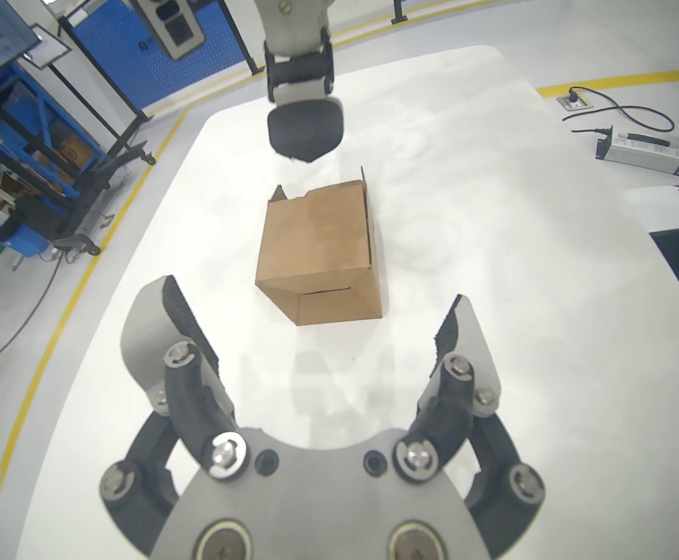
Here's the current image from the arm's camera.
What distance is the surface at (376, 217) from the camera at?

Approx. 280 mm

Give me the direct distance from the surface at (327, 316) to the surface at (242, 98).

Approx. 2688 mm

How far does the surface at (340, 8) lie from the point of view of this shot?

Approx. 1994 mm

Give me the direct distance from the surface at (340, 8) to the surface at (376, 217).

Approx. 2846 mm

